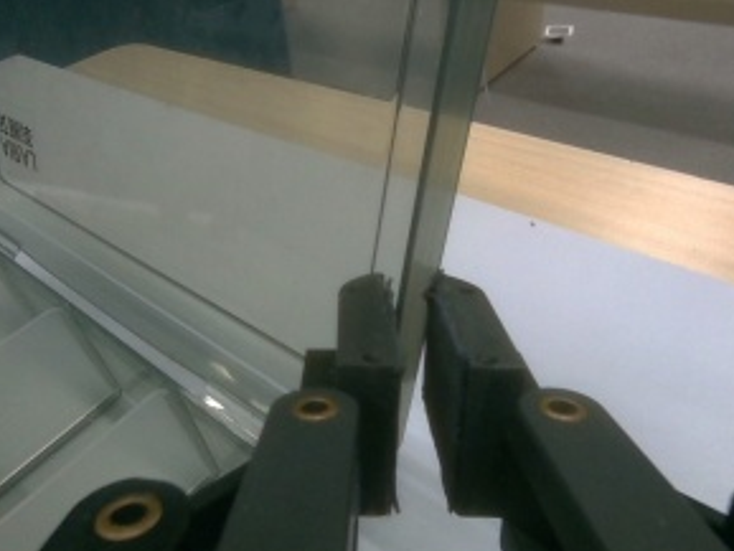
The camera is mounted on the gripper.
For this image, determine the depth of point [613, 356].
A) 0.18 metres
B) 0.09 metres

A

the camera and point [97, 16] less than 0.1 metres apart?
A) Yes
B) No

B

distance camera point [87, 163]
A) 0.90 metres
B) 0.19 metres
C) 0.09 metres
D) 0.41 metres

B

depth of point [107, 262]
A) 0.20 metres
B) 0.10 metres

A

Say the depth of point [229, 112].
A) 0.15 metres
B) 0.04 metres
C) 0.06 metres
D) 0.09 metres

A

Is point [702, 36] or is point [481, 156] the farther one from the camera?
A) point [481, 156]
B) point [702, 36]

B

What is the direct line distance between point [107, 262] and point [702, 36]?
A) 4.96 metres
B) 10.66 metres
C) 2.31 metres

C

